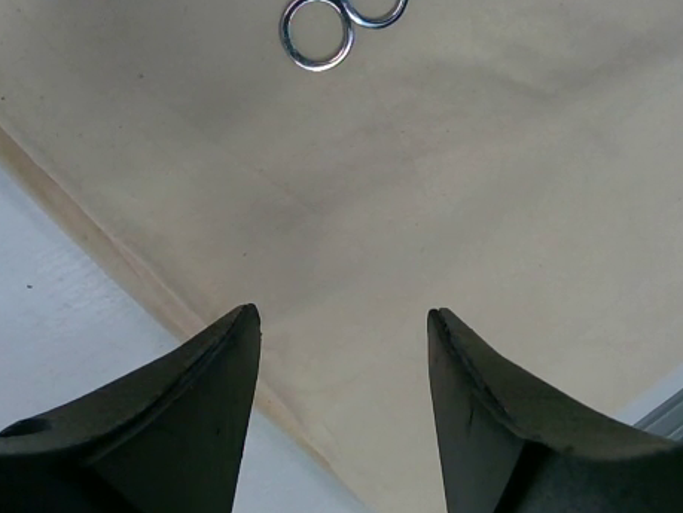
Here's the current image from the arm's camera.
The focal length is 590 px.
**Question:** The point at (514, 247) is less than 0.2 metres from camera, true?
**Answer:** no

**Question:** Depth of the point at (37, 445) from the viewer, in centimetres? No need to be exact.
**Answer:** 6

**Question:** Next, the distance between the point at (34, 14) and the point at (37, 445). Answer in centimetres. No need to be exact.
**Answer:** 17

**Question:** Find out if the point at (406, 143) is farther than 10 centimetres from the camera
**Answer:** yes

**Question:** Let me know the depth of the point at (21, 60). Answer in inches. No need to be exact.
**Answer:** 7

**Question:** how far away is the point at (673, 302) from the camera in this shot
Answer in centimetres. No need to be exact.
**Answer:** 36

